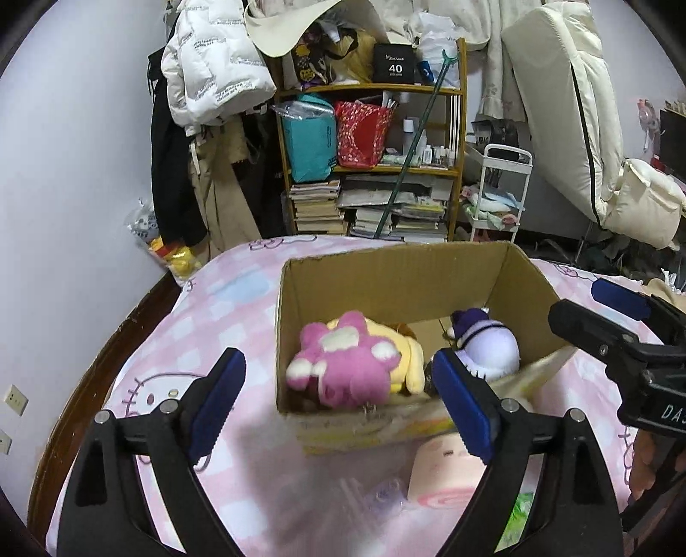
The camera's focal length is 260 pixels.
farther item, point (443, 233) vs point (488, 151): Point (443, 233)
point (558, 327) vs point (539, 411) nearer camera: Point (558, 327)
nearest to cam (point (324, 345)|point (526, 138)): Point (324, 345)
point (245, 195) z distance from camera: 39.0 inches
